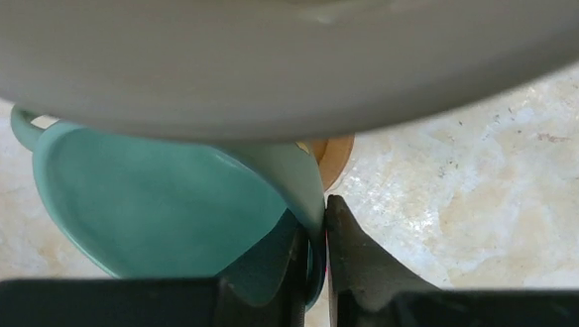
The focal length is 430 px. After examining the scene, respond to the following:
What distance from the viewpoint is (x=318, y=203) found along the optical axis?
0.129 metres

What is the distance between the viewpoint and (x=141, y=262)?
0.513 ft

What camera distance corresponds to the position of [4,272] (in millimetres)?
276

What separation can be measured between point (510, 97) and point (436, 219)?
0.196 ft

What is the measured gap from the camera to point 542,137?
0.158m

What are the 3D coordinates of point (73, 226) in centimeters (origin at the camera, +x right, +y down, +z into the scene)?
(-7.1, 2.1, 14.6)

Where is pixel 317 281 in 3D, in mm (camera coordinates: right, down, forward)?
(8, 34, 125)

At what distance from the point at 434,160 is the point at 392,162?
0.018 metres

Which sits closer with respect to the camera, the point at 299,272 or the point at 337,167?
the point at 299,272

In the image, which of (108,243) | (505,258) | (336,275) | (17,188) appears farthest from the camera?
(17,188)

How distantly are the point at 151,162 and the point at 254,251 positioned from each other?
0.075m

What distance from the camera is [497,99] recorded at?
158mm

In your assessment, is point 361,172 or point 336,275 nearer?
point 336,275

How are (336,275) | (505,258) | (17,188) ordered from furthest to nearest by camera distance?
1. (17,188)
2. (505,258)
3. (336,275)

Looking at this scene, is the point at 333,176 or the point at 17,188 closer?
the point at 333,176

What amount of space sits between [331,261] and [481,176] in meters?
0.108

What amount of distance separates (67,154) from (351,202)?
0.369ft

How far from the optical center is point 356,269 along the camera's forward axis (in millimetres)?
84

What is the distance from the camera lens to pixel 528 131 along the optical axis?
6.25 inches

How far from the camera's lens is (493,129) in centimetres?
16.2

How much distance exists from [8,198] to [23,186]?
15 millimetres

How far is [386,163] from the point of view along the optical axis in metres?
0.180

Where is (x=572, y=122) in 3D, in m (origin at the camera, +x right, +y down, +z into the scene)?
(0.107, -0.015, 0.153)
